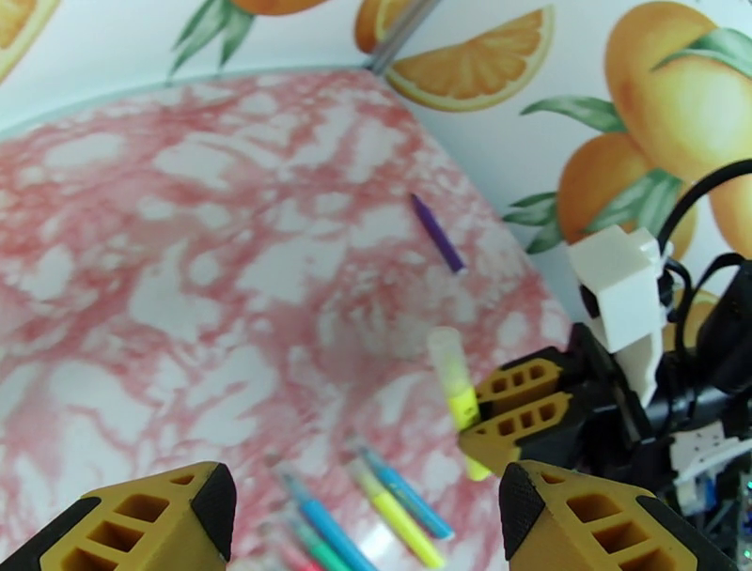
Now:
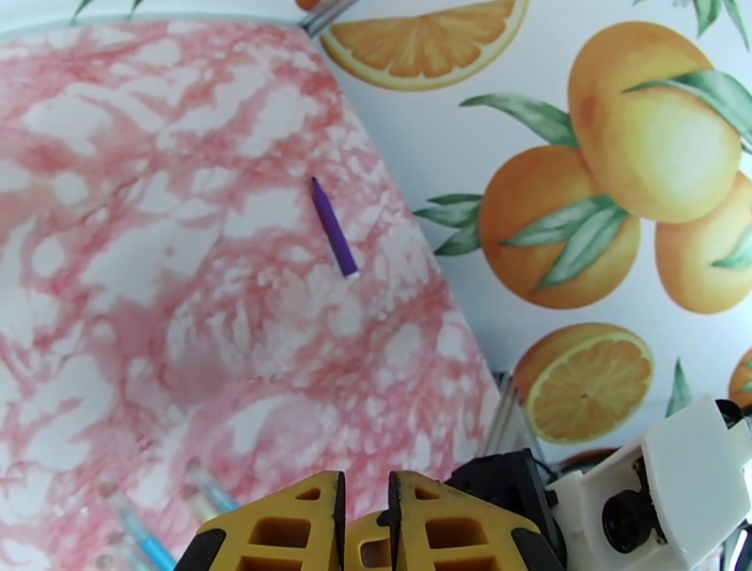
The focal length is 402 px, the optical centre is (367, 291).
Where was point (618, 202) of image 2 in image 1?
[671, 172]
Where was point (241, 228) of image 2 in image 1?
[363, 239]
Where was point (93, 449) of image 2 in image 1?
[259, 424]
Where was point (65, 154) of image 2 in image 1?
[201, 189]
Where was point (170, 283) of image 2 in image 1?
[314, 285]
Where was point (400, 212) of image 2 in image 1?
[490, 218]
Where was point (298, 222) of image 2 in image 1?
[408, 231]
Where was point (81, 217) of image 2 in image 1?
[228, 237]
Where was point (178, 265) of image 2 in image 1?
[318, 270]
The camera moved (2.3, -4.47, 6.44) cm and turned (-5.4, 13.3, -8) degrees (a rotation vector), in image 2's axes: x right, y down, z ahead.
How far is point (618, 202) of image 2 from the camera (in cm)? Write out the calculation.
In image 1: (671, 172)
Lens distortion: too large to triangulate
Depth by eye ≈ 48.5 cm
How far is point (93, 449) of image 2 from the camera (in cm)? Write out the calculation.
In image 1: (259, 424)
Lens distortion: too large to triangulate
Depth by eye ≈ 19.2 cm
